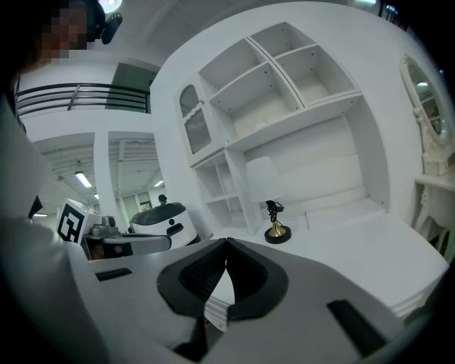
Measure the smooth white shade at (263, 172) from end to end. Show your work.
True span ≈ 17.3 cm
Edges: (260, 157), (269, 200)
Apparent span = √((269 - 260)² + (200 - 157)²) = 44 px
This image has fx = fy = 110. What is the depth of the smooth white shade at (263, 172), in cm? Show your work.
Depth = focal length × true span / apparent span = 110 × 17.3 / 44 = 43.2 cm
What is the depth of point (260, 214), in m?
0.697
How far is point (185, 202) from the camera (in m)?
1.312
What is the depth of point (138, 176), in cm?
358.9
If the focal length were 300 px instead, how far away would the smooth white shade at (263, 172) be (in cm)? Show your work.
Depth = focal length × true span / apparent span = 300 × 17.3 / 44 = 118.0 cm
